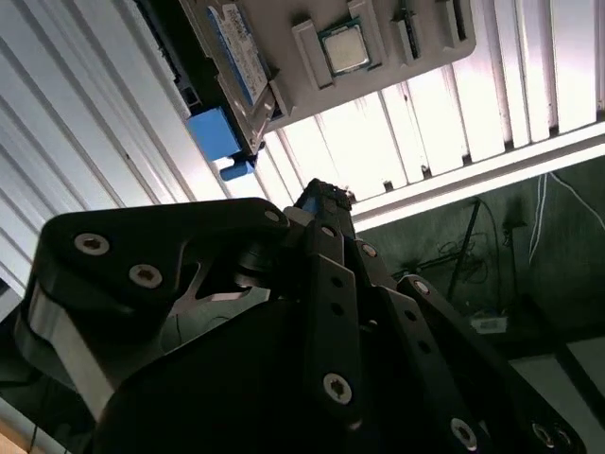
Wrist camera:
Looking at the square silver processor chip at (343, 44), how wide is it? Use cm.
3.2
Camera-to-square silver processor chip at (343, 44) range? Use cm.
30.4
